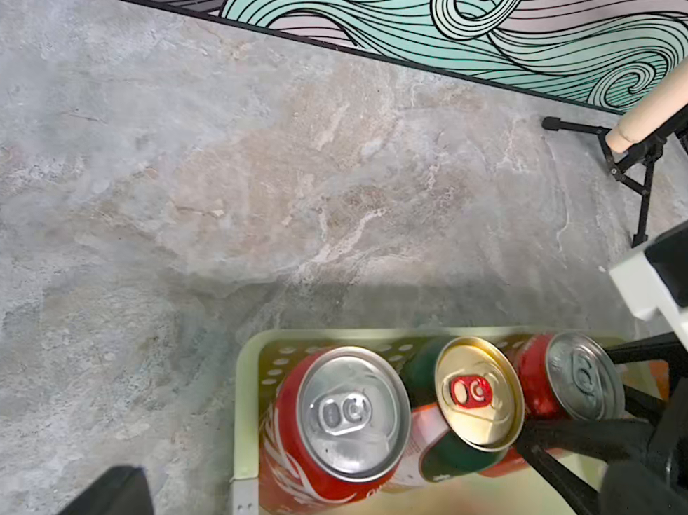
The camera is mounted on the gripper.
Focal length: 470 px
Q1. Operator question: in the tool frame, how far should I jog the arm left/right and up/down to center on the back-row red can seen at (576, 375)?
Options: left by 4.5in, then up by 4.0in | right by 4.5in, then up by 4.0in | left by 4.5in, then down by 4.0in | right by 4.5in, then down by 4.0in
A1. right by 4.5in, then down by 4.0in

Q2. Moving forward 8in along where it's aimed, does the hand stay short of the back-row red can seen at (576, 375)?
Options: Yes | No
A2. No

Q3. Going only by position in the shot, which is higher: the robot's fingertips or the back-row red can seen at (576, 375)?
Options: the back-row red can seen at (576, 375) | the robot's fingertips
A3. the back-row red can seen at (576, 375)

